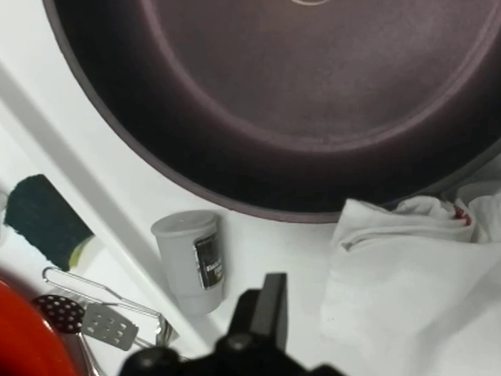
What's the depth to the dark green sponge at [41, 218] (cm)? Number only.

38.4

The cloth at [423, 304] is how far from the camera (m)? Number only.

0.285

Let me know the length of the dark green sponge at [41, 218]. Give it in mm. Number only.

69

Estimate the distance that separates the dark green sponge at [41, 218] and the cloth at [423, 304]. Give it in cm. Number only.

29.5

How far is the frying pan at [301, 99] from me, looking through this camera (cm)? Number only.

33.5

